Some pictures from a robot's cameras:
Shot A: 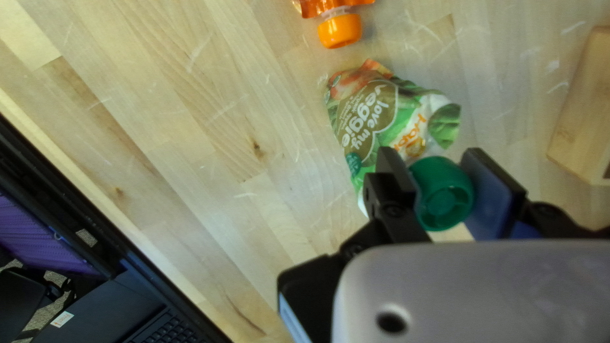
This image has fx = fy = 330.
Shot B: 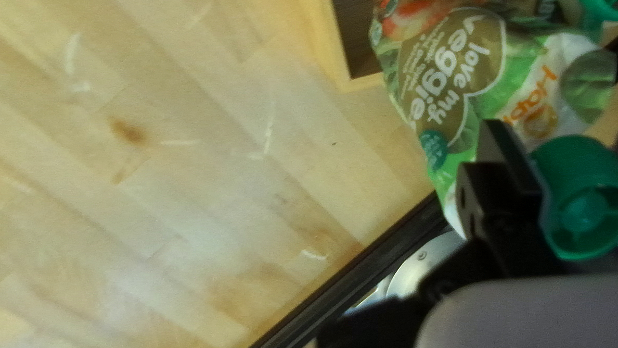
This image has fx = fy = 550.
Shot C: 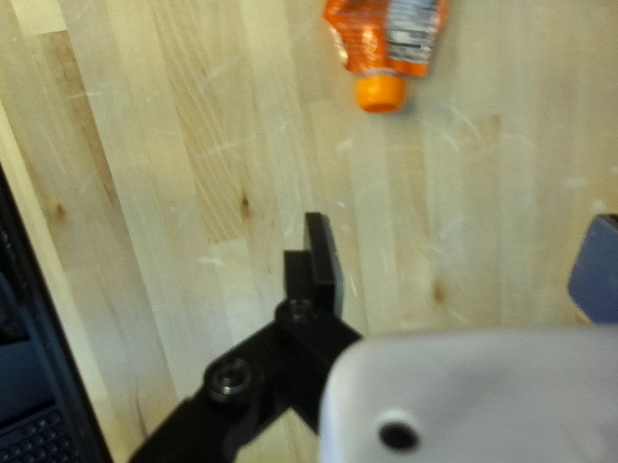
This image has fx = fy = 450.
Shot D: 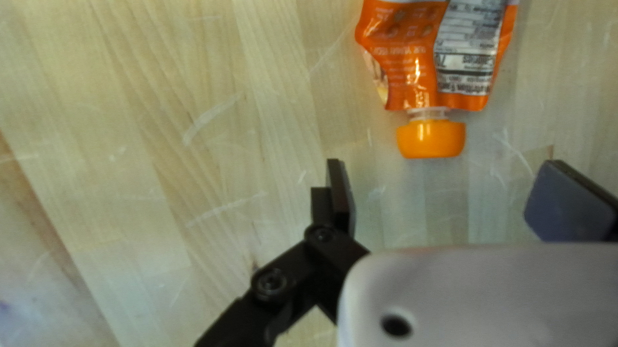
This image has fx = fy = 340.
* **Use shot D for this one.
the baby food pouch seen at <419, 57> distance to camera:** 166 millimeters
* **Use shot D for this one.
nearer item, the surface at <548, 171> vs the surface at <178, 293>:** The surface at <548, 171>
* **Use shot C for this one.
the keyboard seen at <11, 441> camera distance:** 590 millimeters
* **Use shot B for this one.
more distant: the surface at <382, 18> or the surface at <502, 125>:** The surface at <382, 18>
